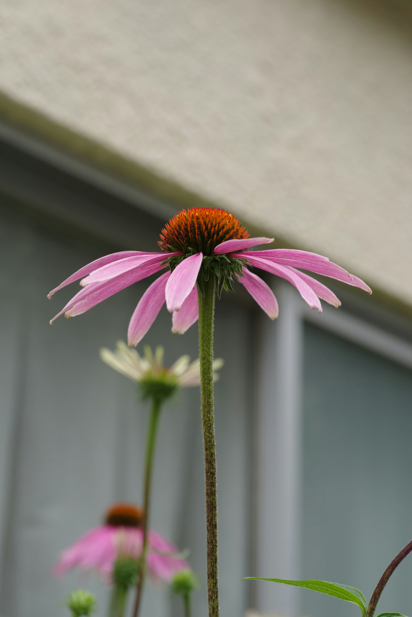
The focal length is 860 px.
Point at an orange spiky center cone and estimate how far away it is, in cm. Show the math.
Position in the image: (201, 231)
Opposite edges: (160, 237), (241, 224)
Size in the image = √((241 - 160)² + (237 - 224)²) = 82 px
Actual size ≈ 2.8 cm
Distance from the camera = focal length · actual size / size in the image = 860 · 2.8 / 82 = 29.4 cm
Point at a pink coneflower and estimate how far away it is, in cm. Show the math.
Position in the image: (186, 265)
Opposite edges: (48, 294), (359, 279)
Size in the image = √((359 - 48)² + (294 - 279)²) = 311 px
Actual size ≈ 10.0 cm
Distance from the camera = focal length · actual size / size in the image = 860 · 10.0 / 311 = 27.7 cm
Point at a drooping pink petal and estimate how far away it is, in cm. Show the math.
Position in the image: (310, 265)
Opposite edges: (251, 251), (370, 289)
Size in the image = √((370 - 251)² + (289 - 251)²) = 125 px
Actual size ≈ 3.8 cm
Distance from the camera = focal length · actual size / size in the image = 860 · 3.8 / 125 = 26.1 cm
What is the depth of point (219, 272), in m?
0.27
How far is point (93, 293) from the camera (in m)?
0.26
